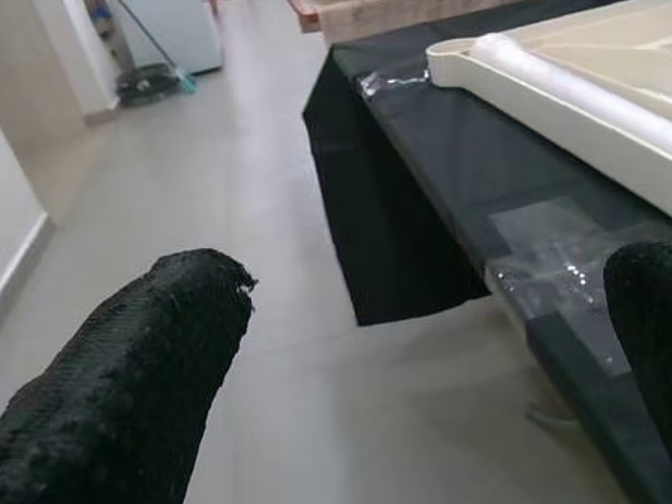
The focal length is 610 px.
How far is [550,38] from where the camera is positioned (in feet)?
1.94

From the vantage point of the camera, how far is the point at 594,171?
1.354 feet

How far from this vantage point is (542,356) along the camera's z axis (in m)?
0.29

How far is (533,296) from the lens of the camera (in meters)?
0.32

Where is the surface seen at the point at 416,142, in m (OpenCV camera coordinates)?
(0.071, -0.095, 0.526)

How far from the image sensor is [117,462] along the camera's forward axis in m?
0.07

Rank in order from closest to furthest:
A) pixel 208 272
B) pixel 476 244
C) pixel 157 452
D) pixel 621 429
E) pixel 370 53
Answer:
pixel 157 452, pixel 208 272, pixel 621 429, pixel 476 244, pixel 370 53

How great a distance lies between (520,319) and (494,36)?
14.12 inches

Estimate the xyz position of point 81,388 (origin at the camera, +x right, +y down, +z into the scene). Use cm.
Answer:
(-2.6, 1.4, 6.6)

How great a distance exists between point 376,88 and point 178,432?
639 millimetres

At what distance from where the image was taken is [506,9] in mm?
871

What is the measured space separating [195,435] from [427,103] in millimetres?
556

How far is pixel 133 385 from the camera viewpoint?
6.9 centimetres

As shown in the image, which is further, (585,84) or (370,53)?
(370,53)

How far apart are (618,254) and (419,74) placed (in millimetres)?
612

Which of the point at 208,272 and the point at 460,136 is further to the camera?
the point at 460,136

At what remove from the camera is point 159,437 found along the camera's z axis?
0.07 metres

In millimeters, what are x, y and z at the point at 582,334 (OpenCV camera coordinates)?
(118, 39, 285)

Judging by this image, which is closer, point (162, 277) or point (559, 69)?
point (162, 277)

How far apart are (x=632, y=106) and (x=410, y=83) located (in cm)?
30.5

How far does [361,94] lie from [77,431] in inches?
26.33

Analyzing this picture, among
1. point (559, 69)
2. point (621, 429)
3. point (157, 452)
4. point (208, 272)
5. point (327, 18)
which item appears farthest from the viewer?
point (327, 18)

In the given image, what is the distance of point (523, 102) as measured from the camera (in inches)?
19.44
